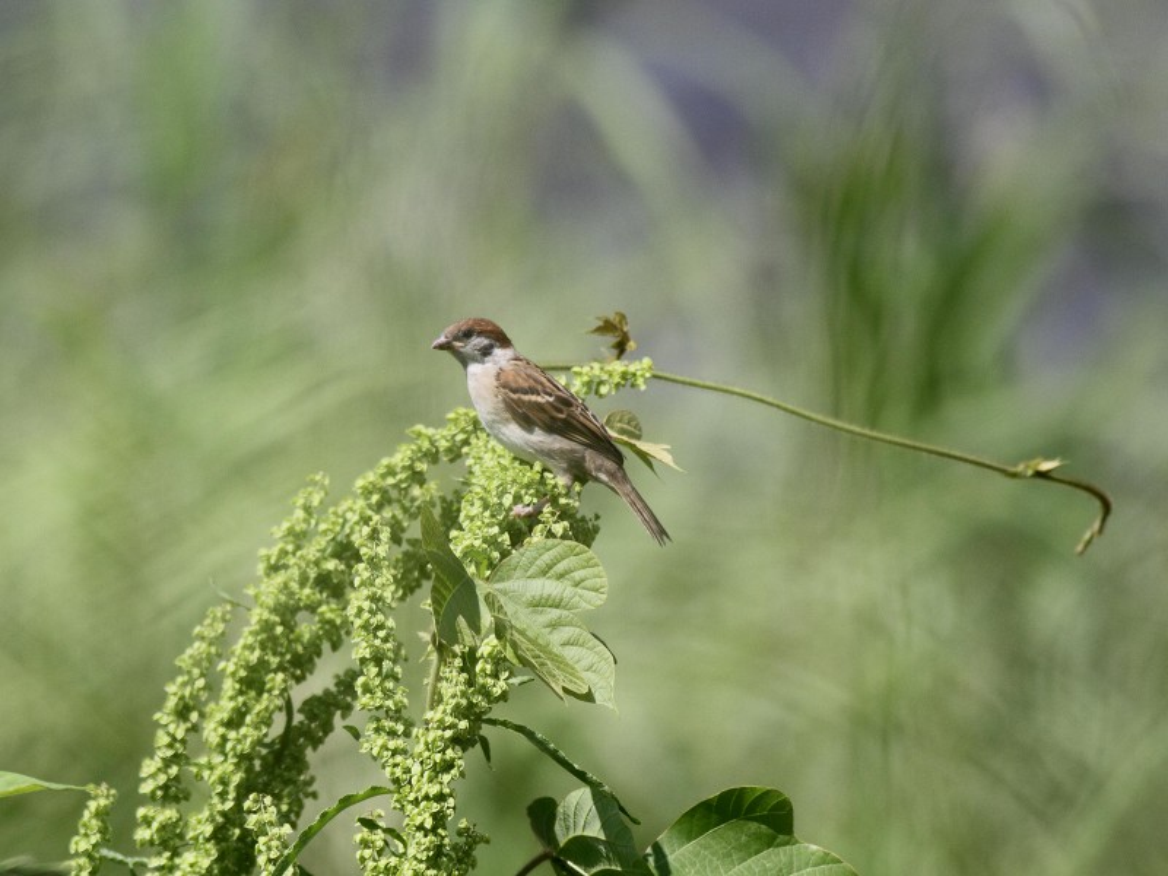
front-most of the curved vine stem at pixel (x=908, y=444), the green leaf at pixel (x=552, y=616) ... green leaf
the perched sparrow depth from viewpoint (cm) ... 87
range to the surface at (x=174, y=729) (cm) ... 68
